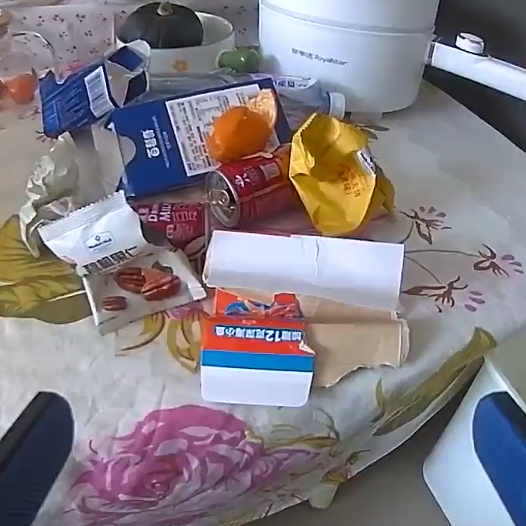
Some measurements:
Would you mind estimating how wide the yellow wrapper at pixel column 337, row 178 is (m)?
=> about 0.064 m
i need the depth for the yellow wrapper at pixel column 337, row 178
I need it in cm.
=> about 37.1 cm
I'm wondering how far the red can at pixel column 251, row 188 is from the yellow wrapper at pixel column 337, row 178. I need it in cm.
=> about 6.9 cm
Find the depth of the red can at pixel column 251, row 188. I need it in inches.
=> about 14.0 in
